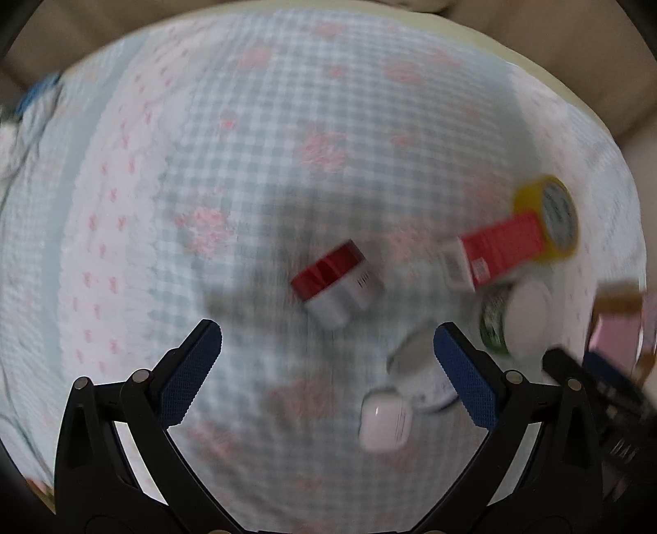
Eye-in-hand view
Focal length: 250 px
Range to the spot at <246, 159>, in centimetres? 23.0
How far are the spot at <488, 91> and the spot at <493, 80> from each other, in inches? 2.0
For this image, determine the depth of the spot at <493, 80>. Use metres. 0.286
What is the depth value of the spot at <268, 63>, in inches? 10.1
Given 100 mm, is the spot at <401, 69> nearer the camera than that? no
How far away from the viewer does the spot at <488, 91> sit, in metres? 0.279
